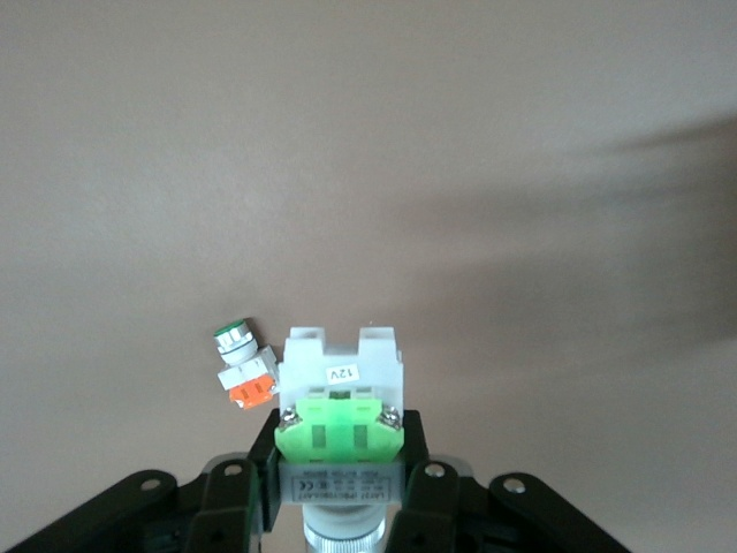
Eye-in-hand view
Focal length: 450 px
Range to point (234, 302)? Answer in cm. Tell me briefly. Somewhere near 35.3cm.
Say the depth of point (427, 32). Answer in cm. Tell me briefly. Depth: 31.7cm.
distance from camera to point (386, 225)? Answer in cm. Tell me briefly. About 34.1cm.
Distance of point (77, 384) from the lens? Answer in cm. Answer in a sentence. The depth is 36.5cm.
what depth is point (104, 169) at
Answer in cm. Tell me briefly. 33.5cm.
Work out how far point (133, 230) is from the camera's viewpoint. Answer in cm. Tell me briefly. 34.3cm from the camera.
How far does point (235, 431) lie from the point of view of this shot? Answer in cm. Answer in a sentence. It's about 37.2cm away.
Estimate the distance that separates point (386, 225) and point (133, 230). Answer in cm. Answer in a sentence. They're about 19.6cm apart.
